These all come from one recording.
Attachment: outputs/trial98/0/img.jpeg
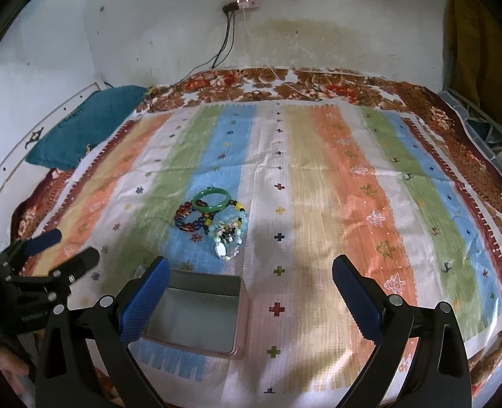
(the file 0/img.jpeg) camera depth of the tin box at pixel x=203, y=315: 24.0cm.
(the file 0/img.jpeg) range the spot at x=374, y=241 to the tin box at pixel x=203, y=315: 29.2cm.
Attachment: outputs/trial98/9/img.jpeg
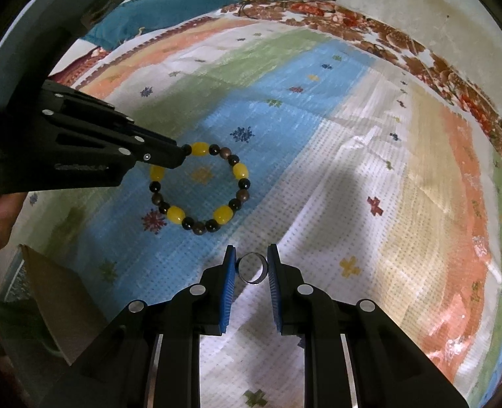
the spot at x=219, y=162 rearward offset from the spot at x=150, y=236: 3.4cm.
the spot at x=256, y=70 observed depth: 25.6cm.
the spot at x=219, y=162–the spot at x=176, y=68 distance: 23.6cm.
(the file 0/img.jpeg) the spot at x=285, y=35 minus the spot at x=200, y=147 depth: 16.7cm.
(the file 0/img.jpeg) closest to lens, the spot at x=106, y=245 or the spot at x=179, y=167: The spot at x=106, y=245.
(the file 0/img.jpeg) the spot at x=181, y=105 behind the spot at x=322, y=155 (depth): 32.5cm.
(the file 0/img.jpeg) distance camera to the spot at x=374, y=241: 29.3cm.
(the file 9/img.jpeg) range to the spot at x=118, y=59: 34.7cm.
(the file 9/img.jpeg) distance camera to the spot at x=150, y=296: 12.1cm.
